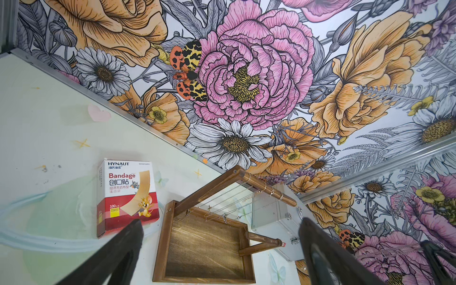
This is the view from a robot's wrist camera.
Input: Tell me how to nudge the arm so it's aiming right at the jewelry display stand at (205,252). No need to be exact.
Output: 5 cm to the left / 37 cm down.
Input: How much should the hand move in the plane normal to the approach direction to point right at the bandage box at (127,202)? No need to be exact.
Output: 19 cm to the left / 17 cm down.
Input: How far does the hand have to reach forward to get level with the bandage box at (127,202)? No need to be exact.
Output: 17 cm.
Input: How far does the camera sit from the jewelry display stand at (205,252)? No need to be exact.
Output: 43 cm.
